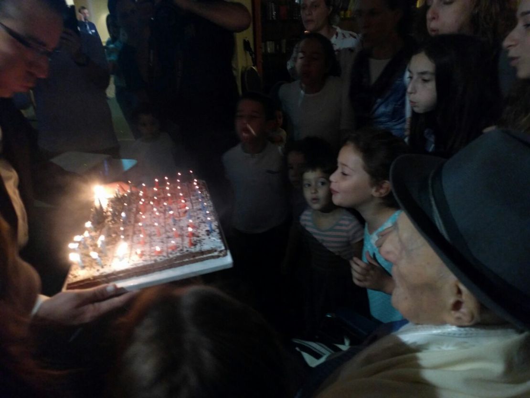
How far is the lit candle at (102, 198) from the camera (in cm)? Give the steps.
Endpoints: (101, 185), (101, 207)
Real size ≈ 8.7 cm
Size in pixels = 207 - 185 = 22 px
Focal length ≈ 340 px
Distance = focal length · real size / size in pixels = 340 · 8.7 / 22 = 134.5 cm
